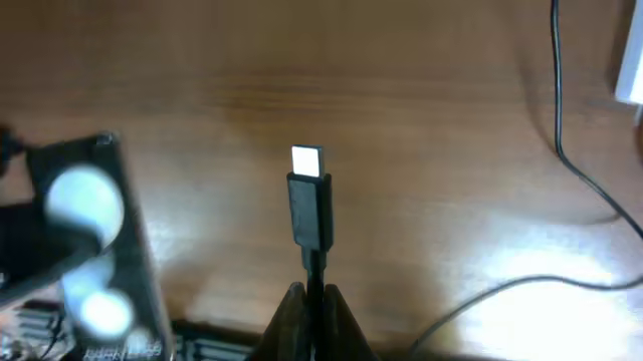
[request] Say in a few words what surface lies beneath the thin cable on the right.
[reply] A brown wooden tabletop
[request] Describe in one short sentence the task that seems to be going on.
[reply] The gripper is holding a USB-style cable connector, seemingly to plug it in somewhere.
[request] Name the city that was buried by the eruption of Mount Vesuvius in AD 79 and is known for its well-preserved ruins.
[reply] The city was Pompeii.
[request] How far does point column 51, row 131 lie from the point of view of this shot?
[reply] 46.0 cm
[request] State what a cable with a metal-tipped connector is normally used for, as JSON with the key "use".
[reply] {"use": "connecting electronic devices to carry power or data"}
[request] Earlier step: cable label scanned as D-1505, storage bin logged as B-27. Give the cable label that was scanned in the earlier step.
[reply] D-1505
